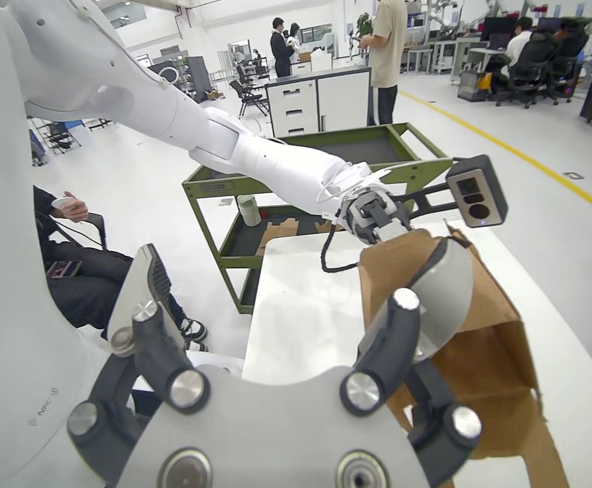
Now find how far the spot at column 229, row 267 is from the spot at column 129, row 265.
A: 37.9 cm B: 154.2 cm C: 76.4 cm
A
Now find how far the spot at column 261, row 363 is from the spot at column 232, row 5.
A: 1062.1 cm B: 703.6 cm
B
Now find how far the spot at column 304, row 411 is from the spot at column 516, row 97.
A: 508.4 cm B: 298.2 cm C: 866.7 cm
A
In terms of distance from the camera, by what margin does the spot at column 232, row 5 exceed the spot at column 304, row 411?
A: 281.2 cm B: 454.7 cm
B
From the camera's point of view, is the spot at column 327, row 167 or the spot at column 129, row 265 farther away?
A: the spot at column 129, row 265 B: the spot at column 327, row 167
A
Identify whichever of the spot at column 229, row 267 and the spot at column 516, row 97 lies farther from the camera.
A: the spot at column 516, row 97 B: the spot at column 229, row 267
A
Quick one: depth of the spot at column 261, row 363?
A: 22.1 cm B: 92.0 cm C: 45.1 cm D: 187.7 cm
C
